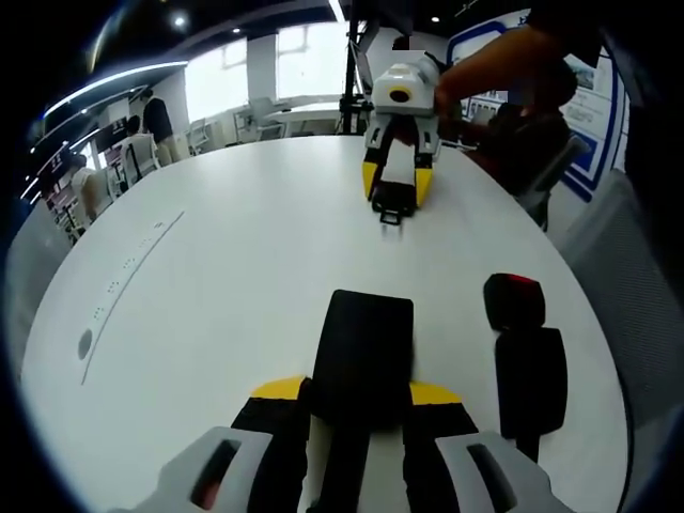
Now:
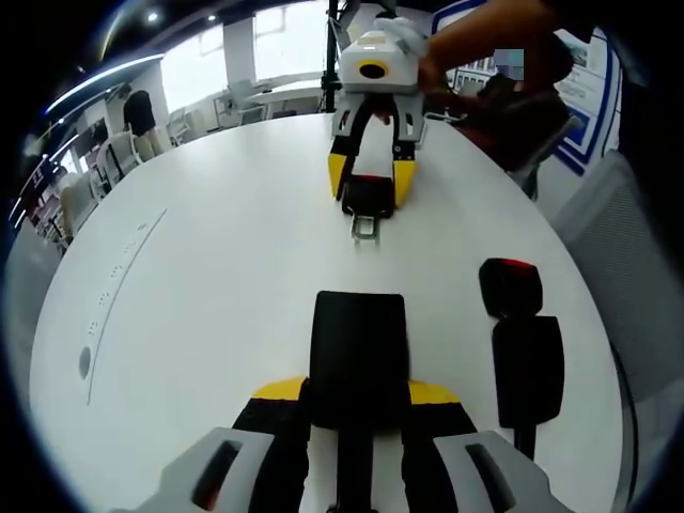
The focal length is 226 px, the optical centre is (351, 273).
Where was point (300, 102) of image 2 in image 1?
[318, 123]
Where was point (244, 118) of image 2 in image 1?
[262, 134]
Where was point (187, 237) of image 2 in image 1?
[203, 239]
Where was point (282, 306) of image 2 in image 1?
[292, 308]
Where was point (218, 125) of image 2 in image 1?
[237, 140]
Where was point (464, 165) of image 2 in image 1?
[473, 188]
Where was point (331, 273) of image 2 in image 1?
[342, 280]
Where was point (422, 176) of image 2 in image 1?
[433, 198]
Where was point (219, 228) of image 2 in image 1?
[236, 233]
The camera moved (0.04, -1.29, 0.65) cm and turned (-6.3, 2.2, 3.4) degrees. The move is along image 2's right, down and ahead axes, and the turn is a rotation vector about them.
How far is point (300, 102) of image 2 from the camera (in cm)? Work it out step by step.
Same point in image 1: (318, 123)
Lens distortion: too large to triangulate
Depth ≈ 168.6 cm
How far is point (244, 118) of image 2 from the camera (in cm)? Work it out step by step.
Same point in image 1: (262, 134)
Lens distortion: too large to triangulate
Depth ≈ 143.6 cm
